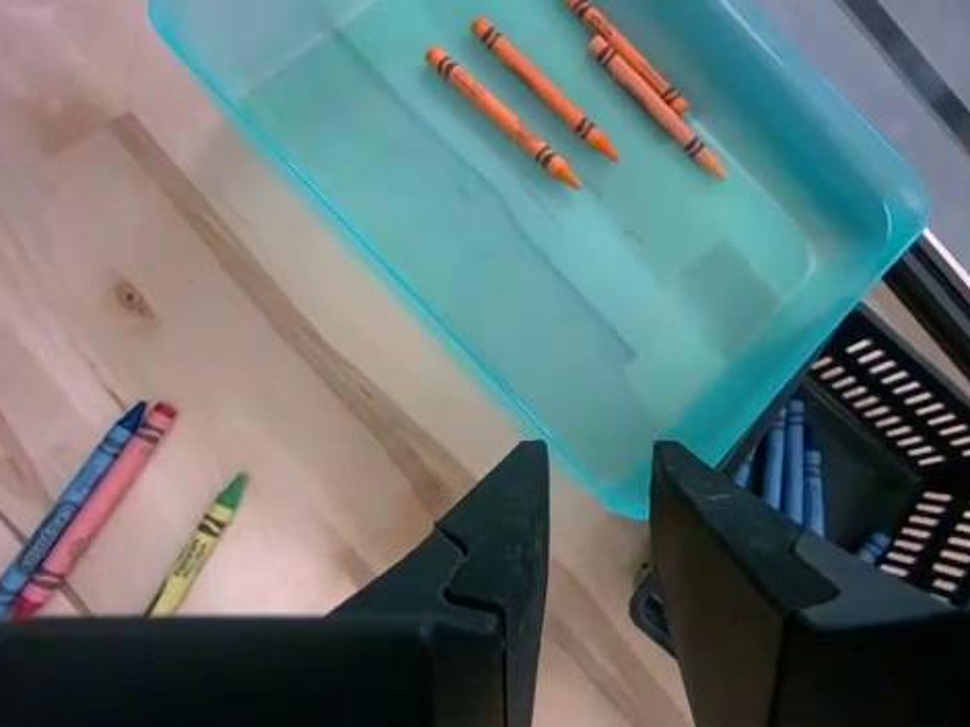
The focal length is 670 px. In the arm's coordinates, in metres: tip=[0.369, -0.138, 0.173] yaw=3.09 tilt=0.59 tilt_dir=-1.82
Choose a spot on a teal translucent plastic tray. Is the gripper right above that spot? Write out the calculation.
Teal translucent plastic tray: at (637, 297)
Spot straight below the gripper: (517, 499)
Offset right in the picture ≈ 0.053 m
Offset up in the picture ≈ 0.092 m
Picture right, in the arm's axes = (cos(yaw), sin(yaw)) = (cos(3.09), sin(3.09)) = (-0.999, 0.052)
Picture up, in the arm's axes = (-sin(yaw), cos(yaw)) = (-0.052, -0.999)
Move = offset right × picture right + offset up × picture up = 0.053 × (-0.999, 0.052) + 0.092 × (-0.052, -0.999) = (-0.058, -0.089) m
Goal = tip + move = (0.369, -0.138) + (-0.058, -0.089) = (0.311, -0.227) m
Length of the move = √((-0.058)² + (-0.089)²) = 0.106 m
Lined up (within 0.02 m)? 0.106 ≥ 0.02, so no
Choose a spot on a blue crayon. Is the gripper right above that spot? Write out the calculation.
Blue crayon: at (19, 565)
Spot straight below the gripper: (517, 499)
Offset right in the picture ≈ -0.181 m
Offset up in the picture ≈ -0.025 m
Picture right, in the arm's axes = (cos(yaw), sin(yaw)) = (cos(3.09), sin(3.09)) = (-0.999, 0.052)
Picture up, in the arm's axes = (-sin(yaw), cos(yaw)) = (-0.052, -0.999)
Move = offset right × picture right + offset up × picture up = -0.181 × (-0.999, 0.052) + (-0.025) × (-0.052, -0.999) = (0.182, 0.016) m
Goal = tip + move = (0.369, -0.138) + (0.182, 0.016) = (0.551, -0.122) m
Length of the move = √(0.182² + 0.016²) = 0.183 m
Lined up (within 0.02 m)? 0.183 ≥ 0.02, so no
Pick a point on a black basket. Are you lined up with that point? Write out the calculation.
Black basket: at (929, 474)
Spot straight below the gripper: (517, 499)
Offset right in the picture ≈ 0.191 m
Offset up in the picture ≈ 0.013 m
Picture right, in the arm's axes = (cos(yaw), sin(yaw)) = (cos(3.09), sin(3.09)) = (-0.999, 0.052)
Picture up, in the arm's axes = (-sin(yaw), cos(yaw)) = (-0.052, -0.999)
Move = offset right × picture right + offset up × picture up = 0.191 × (-0.999, 0.052) + 0.013 × (-0.052, -0.999) = (-0.191, -0.003) m
Goal = tip + move = (0.369, -0.138) + (-0.191, -0.003) = (0.178, -0.141) m
Length of the move = √((-0.191)² + (-0.003)²) = 0.191 m
Lined up (within 0.02 m)? 0.191 ≥ 0.02, so no
